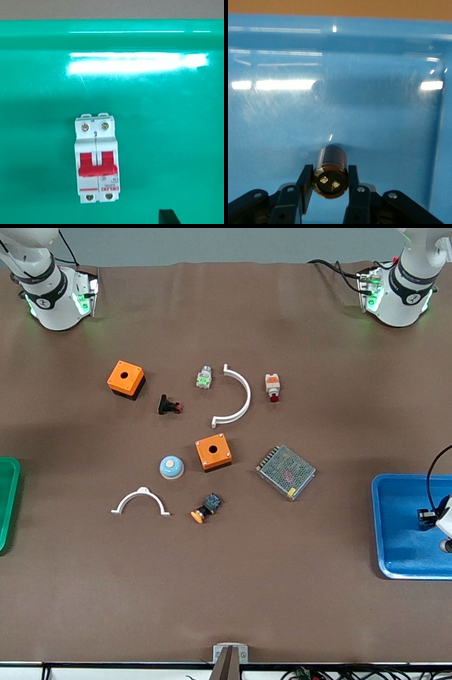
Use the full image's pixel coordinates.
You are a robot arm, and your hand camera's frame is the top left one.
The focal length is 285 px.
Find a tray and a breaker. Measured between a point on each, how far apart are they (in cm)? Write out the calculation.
Tray: pixel (209, 154), depth ≈ 29.9 cm
Breaker: pixel (98, 158), depth ≈ 23.4 cm
Offset across the image ≈ 11.9 cm
Depth offset = 29.9 - 23.4 = 6.5 cm
Total distance = √(offset across the image² + depth offset²) = √(11.9² + 6.5²) = 13.6 cm
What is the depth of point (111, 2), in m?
0.286
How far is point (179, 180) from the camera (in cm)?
30.2
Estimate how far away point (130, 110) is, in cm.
29.5
